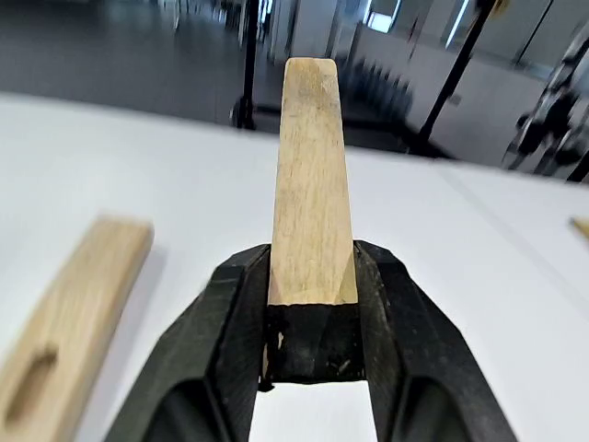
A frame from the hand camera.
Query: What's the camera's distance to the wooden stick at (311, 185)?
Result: Looking through the camera, the wooden stick at (311, 185) is about 11.5 cm away.
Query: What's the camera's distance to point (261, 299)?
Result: Looking through the camera, point (261, 299) is about 8.4 cm away.
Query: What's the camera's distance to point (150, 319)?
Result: Looking through the camera, point (150, 319) is about 19.2 cm away.
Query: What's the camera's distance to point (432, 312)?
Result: Looking through the camera, point (432, 312) is about 6.3 cm away.
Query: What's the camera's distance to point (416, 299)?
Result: Looking through the camera, point (416, 299) is about 6.5 cm away.
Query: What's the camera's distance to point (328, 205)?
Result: Looking through the camera, point (328, 205) is about 10.9 cm away.
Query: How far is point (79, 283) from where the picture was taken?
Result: The distance from the camera to point (79, 283) is 17.8 cm.
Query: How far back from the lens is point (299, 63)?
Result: The estimated depth of point (299, 63) from the camera is 15.5 cm.
